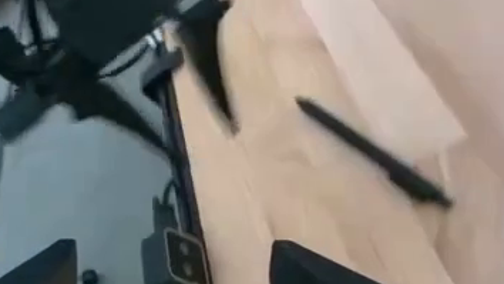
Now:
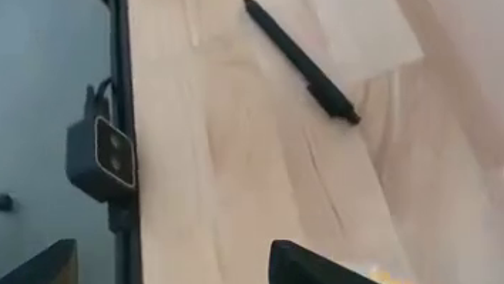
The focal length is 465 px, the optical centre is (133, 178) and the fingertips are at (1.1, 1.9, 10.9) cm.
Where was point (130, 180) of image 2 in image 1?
[204, 282]
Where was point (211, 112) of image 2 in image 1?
[272, 207]
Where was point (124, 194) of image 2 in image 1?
out of view
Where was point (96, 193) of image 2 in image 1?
out of view
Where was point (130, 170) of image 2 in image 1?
[202, 272]
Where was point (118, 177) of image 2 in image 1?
[193, 282]
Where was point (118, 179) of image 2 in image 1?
out of view
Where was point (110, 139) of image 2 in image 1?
[179, 247]
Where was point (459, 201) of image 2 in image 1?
out of view
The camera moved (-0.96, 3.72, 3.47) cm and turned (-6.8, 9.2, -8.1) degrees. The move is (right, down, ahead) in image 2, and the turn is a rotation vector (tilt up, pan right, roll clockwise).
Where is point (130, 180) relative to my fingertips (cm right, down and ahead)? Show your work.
Same point in image 1: (204, 282)
Lens distortion: small
With the camera's turn undone = (204, 282) rotated by (6.8, -9.2, 8.1) degrees = (117, 228)
Parallax in y = 228 - 180 = 48 px
Pixels from centre = 228 - 178 = 50 px
Depth = (focal length * move down - pixels from centre * move ahead) / parallax = (465 * 3.72 - 50 * 3.47) / 48 = (1729.8 - 173.5) / 48 = 1556.3 / 48 = 32.4 cm
Right of the camera = (x - centre x) * depth / focal length = (130 - 133) * 32.4 / 465 = -0.2 cm
Down from the camera = (y - centre y) * depth / focal length = (180 - 178) * 32.4 / 465 = 0.1 cm
Offset = (right, down, depth) - fingertips = (-0.2, 0.1, 32.4) - (1.1, 1.9, 10.9) = (-1.3, -1.8, 21.5) cm
Between the fingers? no
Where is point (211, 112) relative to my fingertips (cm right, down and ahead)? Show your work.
Same point in image 1: (272, 207)
Lens distortion: small
With the camera's turn undone = (272, 207) rotated by (6.8, -9.2, 8.1) degrees = (192, 165)
Parallax in y = 165 - 112 = 53 px
Pixels from centre = 165 - 178 = -13 px
Depth = (focal length * move down - pixels from centre * move ahead) / parallax = (465 * 3.72 - (-13) * 3.47) / 53 = (1729.8 - (-45.11)) / 53 = 1774.91 / 53 = 33.5 cm
Right of the camera = (x - centre x) * depth / focal length = (211 - 133) * 33.5 / 465 = 5.6 cm
Down from the camera = (y - centre y) * depth / focal length = (112 - 178) * 33.5 / 465 = -4.8 cm
Offset = (right, down, depth) - fingertips = (5.6, -4.8, 33.5) - (1.1, 1.9, 10.9) = (4.5, -6.7, 22.6) cm
Between the fingers? no
